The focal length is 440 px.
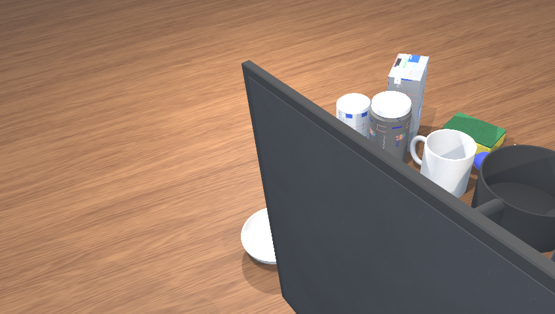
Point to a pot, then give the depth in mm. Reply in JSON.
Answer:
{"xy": [521, 189], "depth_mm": 826}

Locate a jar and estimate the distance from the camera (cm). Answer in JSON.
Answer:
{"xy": [391, 122], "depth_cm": 81.1}

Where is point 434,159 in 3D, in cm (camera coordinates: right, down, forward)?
(28.2, 0.5, 78.3)

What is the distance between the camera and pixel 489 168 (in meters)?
0.81

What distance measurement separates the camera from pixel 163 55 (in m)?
1.39

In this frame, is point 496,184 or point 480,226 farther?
point 496,184

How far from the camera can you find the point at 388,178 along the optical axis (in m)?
0.25

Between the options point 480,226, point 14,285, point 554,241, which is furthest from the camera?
point 14,285

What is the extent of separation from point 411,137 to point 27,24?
1564 mm

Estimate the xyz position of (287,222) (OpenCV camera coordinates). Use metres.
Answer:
(0.010, 0.065, 0.433)

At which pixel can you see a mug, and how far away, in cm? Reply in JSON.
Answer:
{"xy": [445, 168], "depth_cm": 77.9}

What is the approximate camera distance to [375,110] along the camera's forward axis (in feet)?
2.69

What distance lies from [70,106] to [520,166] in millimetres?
1120

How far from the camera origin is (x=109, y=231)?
858 mm

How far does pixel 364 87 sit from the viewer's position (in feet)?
3.75

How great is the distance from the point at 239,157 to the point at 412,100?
389 mm

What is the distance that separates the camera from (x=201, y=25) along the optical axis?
5.033 feet

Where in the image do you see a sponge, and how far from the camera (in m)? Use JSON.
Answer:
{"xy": [478, 131], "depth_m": 0.916}

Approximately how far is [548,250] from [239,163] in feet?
1.98

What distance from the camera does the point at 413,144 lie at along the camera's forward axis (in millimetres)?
862

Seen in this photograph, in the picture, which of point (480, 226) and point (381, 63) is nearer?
point (480, 226)
